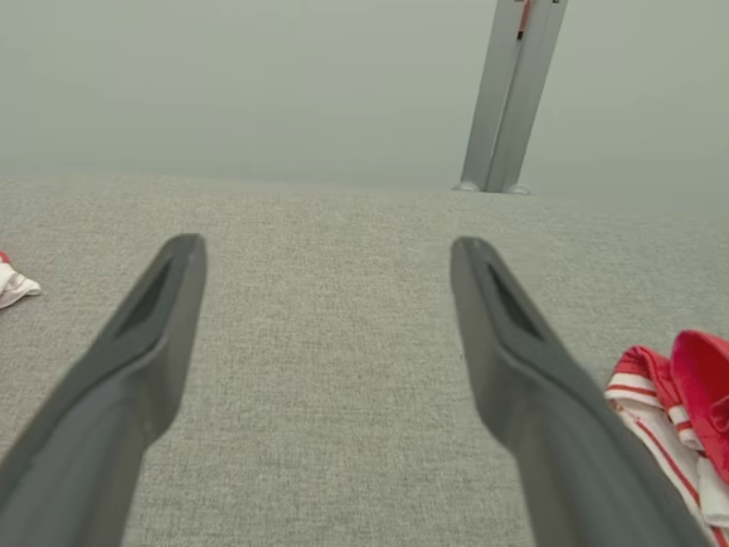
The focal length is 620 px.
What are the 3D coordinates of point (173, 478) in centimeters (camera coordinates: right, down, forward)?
(-7.1, 7.6, 22.8)

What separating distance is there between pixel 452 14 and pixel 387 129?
148 millimetres

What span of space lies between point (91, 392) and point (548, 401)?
0.181ft

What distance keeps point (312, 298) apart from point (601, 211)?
0.836ft

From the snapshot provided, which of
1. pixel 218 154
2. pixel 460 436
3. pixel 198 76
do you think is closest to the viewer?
pixel 460 436

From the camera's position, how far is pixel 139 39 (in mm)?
653

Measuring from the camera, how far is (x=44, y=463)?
0.211ft

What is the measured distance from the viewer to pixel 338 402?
0.268m

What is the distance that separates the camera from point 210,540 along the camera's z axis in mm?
212

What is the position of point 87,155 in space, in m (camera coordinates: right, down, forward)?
(-0.342, -0.145, 0.720)

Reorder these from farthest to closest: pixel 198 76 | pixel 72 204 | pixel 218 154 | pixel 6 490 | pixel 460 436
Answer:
pixel 218 154 > pixel 198 76 > pixel 72 204 > pixel 460 436 > pixel 6 490

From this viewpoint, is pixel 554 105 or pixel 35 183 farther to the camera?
pixel 554 105

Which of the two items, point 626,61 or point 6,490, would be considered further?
point 626,61

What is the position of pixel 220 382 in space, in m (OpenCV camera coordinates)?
(-0.063, 0.047, 0.267)

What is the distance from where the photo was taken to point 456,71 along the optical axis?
707mm

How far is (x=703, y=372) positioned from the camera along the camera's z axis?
0.856ft

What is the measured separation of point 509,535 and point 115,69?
64.2 centimetres

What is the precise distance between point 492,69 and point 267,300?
19.87 inches

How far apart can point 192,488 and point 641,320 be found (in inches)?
9.65

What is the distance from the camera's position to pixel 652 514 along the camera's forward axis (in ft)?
0.213

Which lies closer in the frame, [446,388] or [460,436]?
[460,436]

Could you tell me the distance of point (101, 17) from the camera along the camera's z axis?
63.5 centimetres

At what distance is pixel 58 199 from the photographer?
39.2 centimetres
